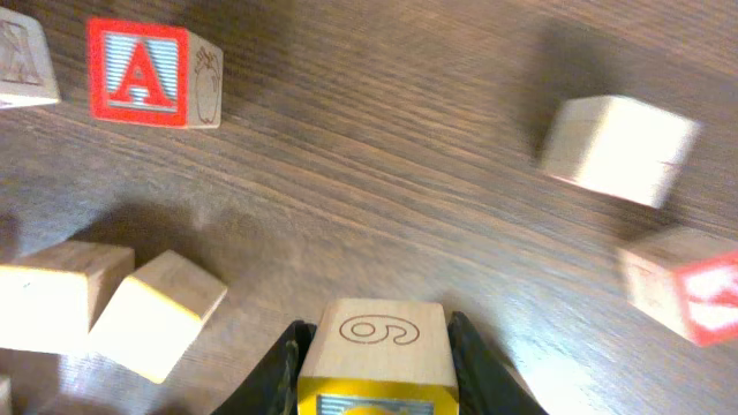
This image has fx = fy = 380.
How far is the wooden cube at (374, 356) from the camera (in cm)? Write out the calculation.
Real span: about 2.9 cm
Endpoints: (307, 356), (451, 356)
Span in pixels = 451 - 307 = 144 px
Depth = focal length * real span / span in pixels = 380 * 2.9 / 144 = 7.7 cm
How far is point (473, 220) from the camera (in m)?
0.154
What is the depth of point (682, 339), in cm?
16.7
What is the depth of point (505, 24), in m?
0.138
